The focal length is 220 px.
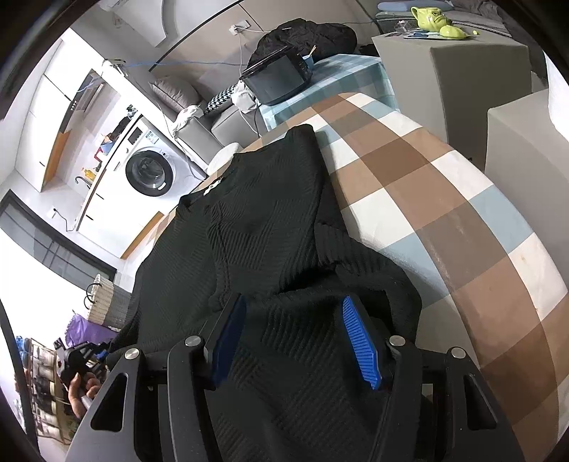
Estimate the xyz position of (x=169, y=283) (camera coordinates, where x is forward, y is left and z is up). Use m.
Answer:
(0.325, 0.209, -0.065)

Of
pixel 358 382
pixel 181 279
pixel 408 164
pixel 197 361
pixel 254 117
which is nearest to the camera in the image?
pixel 197 361

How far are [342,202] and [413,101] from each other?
648 mm

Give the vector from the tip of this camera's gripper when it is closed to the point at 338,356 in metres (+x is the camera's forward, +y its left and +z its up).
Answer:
(0.025, -0.036, -0.052)

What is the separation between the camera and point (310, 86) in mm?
787

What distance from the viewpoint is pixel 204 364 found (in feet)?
0.221

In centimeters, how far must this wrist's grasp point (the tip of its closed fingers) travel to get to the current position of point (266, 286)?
8.7

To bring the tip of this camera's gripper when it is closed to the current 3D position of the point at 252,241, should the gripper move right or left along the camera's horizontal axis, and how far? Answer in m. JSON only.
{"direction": "left", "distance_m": 0.048}

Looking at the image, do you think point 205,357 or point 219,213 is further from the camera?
point 219,213

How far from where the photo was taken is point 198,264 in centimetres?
30.4

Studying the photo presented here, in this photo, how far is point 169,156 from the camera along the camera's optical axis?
69.61 inches

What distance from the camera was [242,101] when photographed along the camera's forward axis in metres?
1.272

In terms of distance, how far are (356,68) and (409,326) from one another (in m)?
1.020

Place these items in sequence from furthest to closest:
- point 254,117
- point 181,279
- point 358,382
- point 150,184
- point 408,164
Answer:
point 150,184, point 254,117, point 181,279, point 408,164, point 358,382

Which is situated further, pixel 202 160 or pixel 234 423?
pixel 202 160

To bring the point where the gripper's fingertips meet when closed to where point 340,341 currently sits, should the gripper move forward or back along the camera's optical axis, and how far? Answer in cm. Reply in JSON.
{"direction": "forward", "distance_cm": 3.0}

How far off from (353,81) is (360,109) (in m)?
0.613

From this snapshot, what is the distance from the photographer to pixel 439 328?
12.5 cm

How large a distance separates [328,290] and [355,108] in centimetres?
33.6

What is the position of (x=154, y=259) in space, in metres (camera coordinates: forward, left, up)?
(0.403, 0.298, -0.030)

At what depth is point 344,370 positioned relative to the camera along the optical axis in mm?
146

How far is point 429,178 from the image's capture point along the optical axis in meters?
0.188

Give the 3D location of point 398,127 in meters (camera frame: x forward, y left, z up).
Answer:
(0.246, -0.152, 0.167)

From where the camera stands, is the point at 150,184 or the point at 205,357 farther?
the point at 150,184

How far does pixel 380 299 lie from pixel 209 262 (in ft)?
0.763

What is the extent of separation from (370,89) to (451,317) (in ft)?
3.207

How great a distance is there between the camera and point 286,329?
181 millimetres
